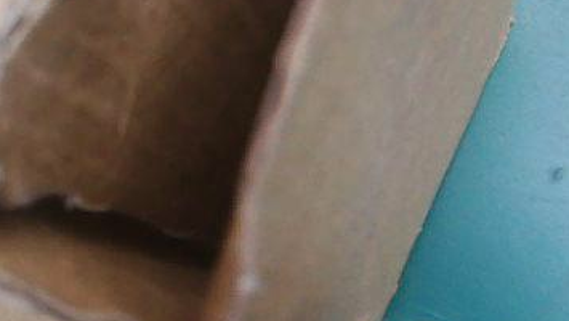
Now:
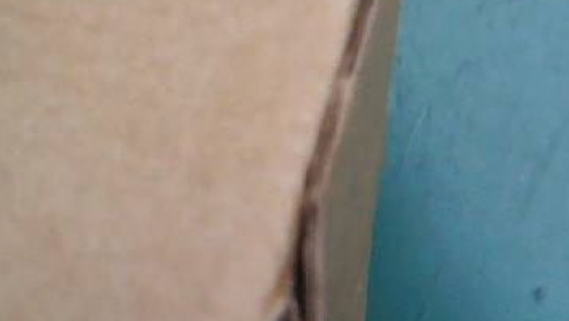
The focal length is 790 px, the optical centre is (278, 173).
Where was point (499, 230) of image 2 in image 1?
[541, 98]
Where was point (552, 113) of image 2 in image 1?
out of view
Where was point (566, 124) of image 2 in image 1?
out of view
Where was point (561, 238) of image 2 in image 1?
out of view
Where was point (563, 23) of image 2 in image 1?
out of view
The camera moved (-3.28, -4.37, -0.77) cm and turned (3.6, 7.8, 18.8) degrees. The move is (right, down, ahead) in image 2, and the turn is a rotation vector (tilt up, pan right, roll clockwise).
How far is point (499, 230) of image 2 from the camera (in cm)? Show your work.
In image 1: (541, 98)
Lens distortion: small
Corrected for the turn = (541, 98) rotated by (-3.6, -7.8, -18.8) degrees = (398, 88)
Disparity in y = 88 - 230 = -142 px
Pixels from centre = 88 - 173 = -85 px
Depth = (focal length * move down - pixels from centre * move ahead) / disparity = (790 * (-4.37) - (-85) * (-0.77)) / (-142) = (-3452.3 - 65.45) / (-142) = -3517.75 / (-142) = 24.8 cm
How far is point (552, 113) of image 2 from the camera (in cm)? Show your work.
In image 1: out of view, so can't triangulate
Depth ~ 25.1 cm
